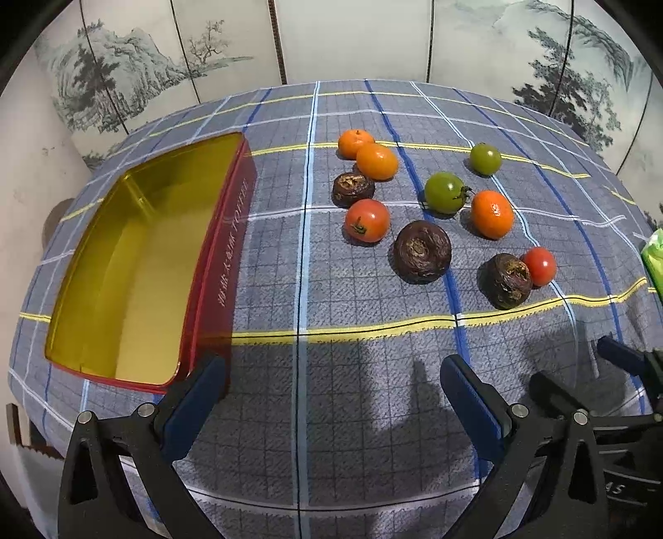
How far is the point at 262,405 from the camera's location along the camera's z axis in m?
0.13

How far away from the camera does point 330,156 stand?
255 mm

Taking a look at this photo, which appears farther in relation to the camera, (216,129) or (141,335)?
(216,129)

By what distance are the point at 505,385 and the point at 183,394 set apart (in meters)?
0.17

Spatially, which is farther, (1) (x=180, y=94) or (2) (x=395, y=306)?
(1) (x=180, y=94)

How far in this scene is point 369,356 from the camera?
0.482 feet

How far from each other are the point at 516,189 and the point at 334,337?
0.845ft

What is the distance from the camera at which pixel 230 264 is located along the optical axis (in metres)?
0.17

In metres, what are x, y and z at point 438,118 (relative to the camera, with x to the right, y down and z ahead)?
(0.165, -0.252, 0.313)

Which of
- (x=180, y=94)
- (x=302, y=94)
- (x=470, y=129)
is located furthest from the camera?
(x=180, y=94)

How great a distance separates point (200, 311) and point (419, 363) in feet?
0.42

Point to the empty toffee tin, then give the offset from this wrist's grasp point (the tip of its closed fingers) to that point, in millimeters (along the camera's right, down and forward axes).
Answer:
(137, 265), offset (-192, -49, 67)

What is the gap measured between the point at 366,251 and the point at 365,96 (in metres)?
0.35

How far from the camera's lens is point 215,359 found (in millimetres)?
95

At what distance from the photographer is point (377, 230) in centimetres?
17.2

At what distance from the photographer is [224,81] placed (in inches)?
28.28

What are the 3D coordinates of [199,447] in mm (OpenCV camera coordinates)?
(-83, 105, 119)

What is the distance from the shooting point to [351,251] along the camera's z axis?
18.7cm
